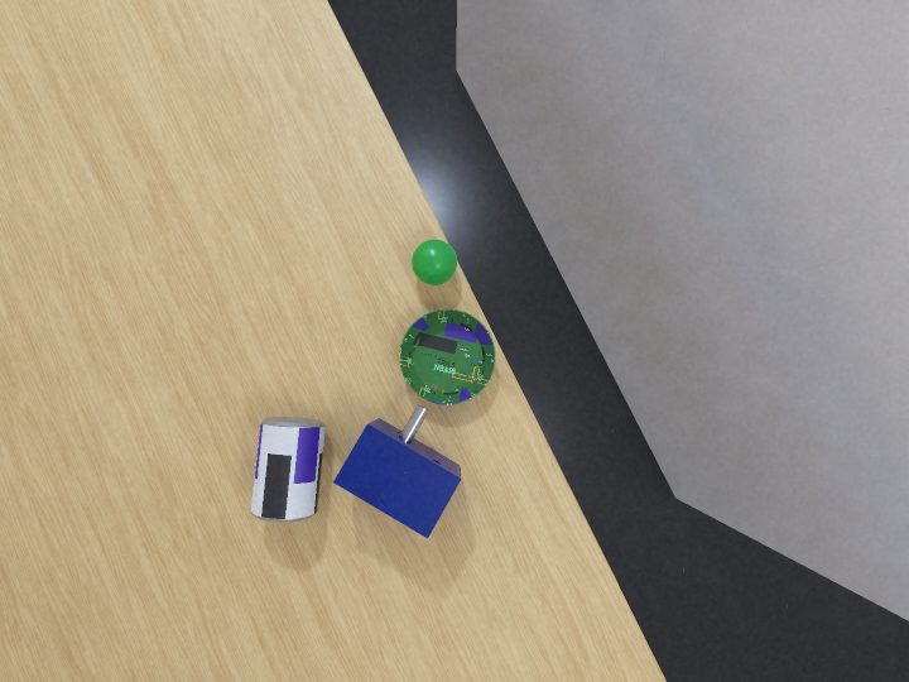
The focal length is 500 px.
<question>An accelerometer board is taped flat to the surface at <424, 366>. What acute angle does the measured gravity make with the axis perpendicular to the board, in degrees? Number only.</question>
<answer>0</answer>
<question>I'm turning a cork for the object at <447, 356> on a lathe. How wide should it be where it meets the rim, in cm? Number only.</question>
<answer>11.4</answer>
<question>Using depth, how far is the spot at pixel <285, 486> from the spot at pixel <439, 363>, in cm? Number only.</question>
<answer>22.9</answer>
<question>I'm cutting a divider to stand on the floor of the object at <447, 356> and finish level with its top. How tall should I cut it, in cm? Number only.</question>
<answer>2.6</answer>
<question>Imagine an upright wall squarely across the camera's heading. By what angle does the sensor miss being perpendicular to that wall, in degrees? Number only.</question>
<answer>5</answer>
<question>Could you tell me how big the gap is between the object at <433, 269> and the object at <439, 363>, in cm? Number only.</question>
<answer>3.1</answer>
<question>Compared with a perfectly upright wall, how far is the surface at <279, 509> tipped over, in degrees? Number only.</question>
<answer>81</answer>
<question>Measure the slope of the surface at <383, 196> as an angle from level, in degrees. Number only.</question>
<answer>0</answer>
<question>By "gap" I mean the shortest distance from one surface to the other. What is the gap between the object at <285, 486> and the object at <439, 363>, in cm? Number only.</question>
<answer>10.9</answer>
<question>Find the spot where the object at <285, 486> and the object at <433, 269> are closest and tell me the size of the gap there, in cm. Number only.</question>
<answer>20.8</answer>
